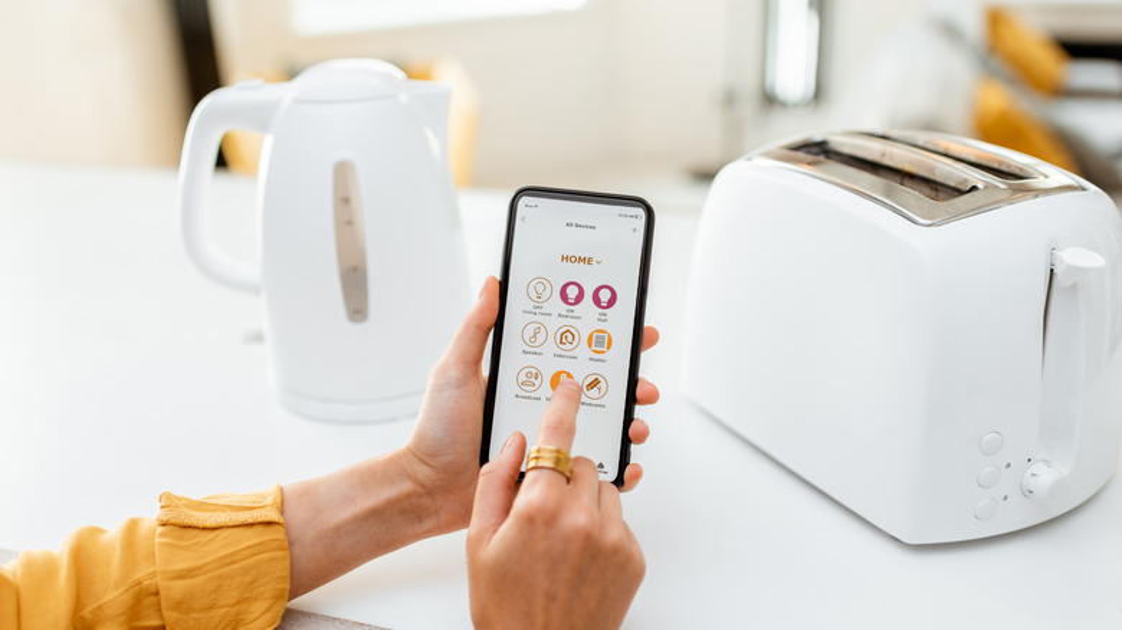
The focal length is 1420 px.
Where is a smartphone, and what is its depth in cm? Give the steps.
Position in the image: (570, 320)
Edge pixels: (573, 452), (581, 193)
Span in pixels = sqrt((581 - 573)^2 + (452 - 193)^2) = 259 px
Real span ≈ 13.8 cm
Depth = focal length * real span / span in pixels = 1420 * 13.8 / 259 = 75.7 cm
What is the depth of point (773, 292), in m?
0.799
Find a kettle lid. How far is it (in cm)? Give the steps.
Position in the image: (348, 81)
Edge pixels: (292, 85), (404, 76)
Span in pixels = sqrt((404 - 292)^2 + (85 - 76)^2) = 112 px
Real span ≈ 6.7 cm
Depth = focal length * real span / span in pixels = 1420 * 6.7 / 112 = 84.9 cm
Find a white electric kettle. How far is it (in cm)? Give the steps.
Position in the image: (340, 232)
Edge pixels: (311, 68), (377, 419)
Span in pixels = sqrt((377 - 311)^2 + (419 - 68)^2) = 357 px
Real span ≈ 21.4 cm
Depth = focal length * real span / span in pixels = 1420 * 21.4 / 357 = 85.1 cm
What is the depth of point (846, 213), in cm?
75.2
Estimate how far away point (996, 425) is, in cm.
73.0
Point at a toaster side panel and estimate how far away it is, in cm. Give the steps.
Position in the image: (813, 335)
Edge pixels: (744, 163), (896, 534)
Span in pixels = sqrt((896 - 744)^2 + (534 - 163)^2) = 401 px
Real span ≈ 22.0 cm
Depth = focal length * real span / span in pixels = 1420 * 22.0 / 401 = 77.9 cm
